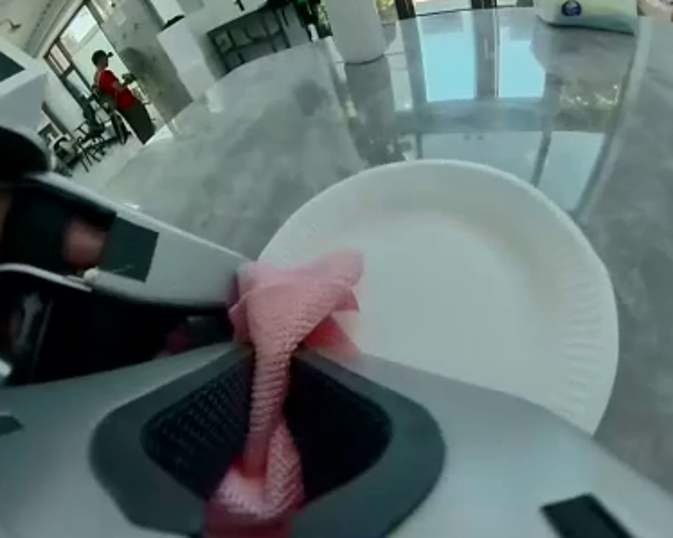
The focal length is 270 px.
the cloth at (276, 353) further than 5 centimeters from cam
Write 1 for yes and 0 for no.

1

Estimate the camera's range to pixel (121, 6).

approximately 140.4 centimeters

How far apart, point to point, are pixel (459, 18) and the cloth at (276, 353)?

approximately 50.5 centimeters

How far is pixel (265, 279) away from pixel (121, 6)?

approximately 374.4 centimeters

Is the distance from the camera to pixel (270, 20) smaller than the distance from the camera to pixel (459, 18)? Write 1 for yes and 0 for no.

0

